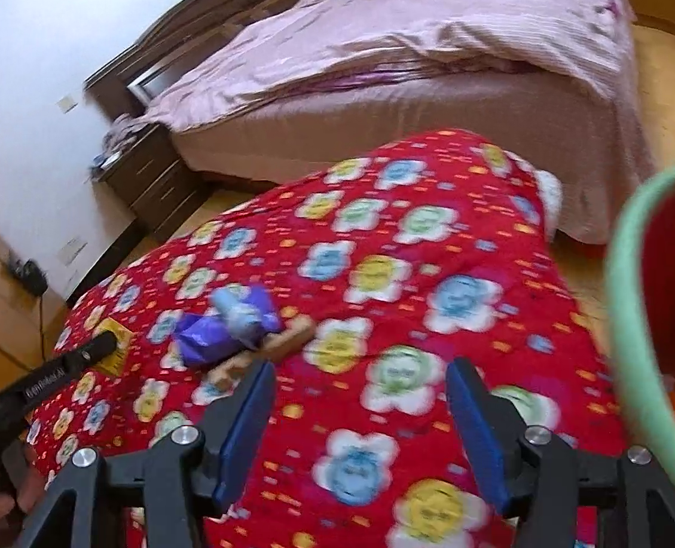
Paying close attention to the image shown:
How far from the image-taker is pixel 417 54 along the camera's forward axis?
2.249 ft

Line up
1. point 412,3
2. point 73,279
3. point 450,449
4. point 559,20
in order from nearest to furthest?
1. point 450,449
2. point 559,20
3. point 412,3
4. point 73,279

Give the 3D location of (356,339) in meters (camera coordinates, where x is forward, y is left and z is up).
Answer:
(0.206, -0.010, -0.037)

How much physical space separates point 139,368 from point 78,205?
2.00 metres

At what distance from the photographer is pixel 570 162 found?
22.31 inches

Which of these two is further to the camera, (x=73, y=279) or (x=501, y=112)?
(x=73, y=279)

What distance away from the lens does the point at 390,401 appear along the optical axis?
0.562ft

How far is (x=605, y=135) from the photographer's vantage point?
1.603 ft

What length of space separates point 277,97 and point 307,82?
149 mm

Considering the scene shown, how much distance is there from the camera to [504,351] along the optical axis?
158 mm

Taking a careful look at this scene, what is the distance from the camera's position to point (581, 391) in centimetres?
12.9

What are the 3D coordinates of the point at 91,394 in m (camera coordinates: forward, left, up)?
(0.293, 0.247, -0.119)

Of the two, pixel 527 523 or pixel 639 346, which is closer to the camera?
pixel 527 523

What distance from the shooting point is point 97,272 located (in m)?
1.88

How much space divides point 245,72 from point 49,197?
1307 millimetres

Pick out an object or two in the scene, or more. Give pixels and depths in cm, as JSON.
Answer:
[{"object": "bin", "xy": [651, 394], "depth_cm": 9.6}]

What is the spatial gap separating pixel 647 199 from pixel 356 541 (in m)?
0.23

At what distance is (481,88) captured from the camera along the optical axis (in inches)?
23.84
